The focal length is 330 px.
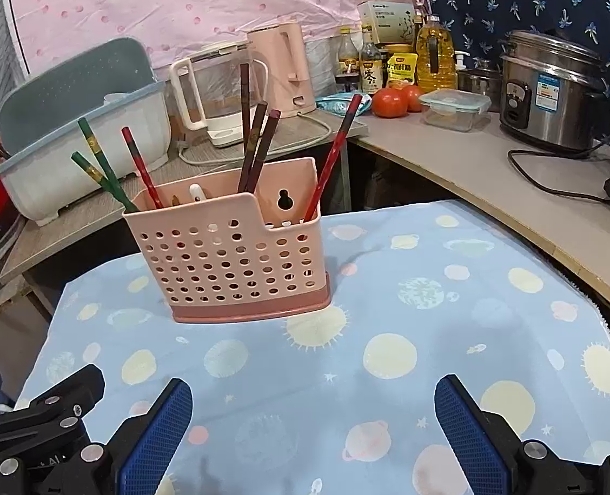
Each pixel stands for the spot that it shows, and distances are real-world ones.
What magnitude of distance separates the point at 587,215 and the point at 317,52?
87.6cm

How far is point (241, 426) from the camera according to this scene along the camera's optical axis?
251 mm

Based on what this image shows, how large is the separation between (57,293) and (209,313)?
20.03 inches

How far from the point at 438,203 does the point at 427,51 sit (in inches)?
21.07

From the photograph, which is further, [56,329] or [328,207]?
[328,207]

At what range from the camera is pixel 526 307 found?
0.998 feet

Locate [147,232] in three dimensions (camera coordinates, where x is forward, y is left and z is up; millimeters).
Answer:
(296, 150, 18)

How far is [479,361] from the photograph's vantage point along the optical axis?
0.264m

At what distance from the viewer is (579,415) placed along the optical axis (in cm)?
19.3

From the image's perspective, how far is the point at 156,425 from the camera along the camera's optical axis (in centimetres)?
8.0

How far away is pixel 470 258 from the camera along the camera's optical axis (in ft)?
1.256

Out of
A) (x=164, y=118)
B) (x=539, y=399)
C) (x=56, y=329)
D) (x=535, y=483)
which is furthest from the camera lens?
(x=164, y=118)

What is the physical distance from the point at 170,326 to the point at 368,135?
21.63 inches

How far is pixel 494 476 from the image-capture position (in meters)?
0.058

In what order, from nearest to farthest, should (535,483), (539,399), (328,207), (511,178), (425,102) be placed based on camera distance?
(535,483), (539,399), (511,178), (425,102), (328,207)

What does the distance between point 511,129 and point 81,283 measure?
2.992ft

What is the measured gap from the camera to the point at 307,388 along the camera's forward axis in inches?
10.81

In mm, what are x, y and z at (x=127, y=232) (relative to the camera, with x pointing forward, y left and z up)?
(619, 360, 41)

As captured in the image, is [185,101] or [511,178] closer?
[511,178]

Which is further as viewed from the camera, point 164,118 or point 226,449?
point 164,118

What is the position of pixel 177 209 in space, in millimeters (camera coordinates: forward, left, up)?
(276, 110, 35)

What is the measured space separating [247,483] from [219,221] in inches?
8.58

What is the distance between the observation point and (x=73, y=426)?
0.256 ft
